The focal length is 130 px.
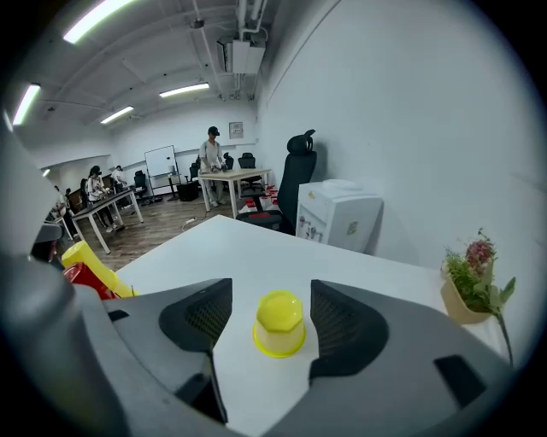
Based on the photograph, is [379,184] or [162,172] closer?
[379,184]

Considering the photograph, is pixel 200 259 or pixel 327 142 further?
pixel 327 142

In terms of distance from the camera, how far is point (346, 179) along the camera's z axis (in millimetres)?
692

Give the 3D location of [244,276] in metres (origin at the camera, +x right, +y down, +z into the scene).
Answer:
(-0.054, 0.120, 0.240)

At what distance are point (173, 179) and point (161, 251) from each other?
16.131 ft

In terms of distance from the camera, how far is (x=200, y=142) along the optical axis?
3643mm

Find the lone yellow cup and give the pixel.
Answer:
(278, 323)

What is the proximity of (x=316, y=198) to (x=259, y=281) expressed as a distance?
40.5cm

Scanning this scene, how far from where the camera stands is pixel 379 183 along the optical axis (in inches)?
18.93

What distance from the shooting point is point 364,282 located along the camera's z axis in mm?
207

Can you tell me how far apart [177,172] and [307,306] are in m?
5.084

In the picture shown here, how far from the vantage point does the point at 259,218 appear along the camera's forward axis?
786 millimetres

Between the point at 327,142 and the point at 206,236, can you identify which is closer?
the point at 206,236

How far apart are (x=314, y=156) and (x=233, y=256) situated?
0.712m

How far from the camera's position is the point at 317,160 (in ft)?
3.141

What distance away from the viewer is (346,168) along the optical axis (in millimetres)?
676

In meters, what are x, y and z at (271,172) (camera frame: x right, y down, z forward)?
(-0.018, -0.902, 2.558)

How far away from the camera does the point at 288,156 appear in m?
1.103
